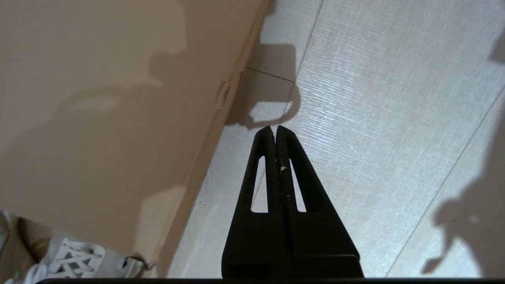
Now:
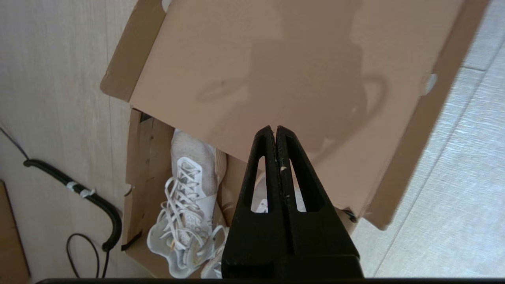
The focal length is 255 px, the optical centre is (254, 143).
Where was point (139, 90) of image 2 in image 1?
out of view
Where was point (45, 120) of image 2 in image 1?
out of view
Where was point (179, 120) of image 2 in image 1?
out of view
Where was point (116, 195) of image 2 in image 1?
out of view
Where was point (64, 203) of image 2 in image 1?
out of view
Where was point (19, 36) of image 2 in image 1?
out of view
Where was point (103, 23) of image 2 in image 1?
out of view
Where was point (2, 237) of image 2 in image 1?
out of view
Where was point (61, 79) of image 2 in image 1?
out of view
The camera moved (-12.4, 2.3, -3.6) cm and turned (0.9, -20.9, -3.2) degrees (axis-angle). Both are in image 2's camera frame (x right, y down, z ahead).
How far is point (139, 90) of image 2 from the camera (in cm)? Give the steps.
In image 1: out of view, so can't triangulate
Depth by eye ≈ 36.4 cm
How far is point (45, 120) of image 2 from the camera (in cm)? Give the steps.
In image 1: out of view, so can't triangulate
Depth by eye ≈ 71.1 cm
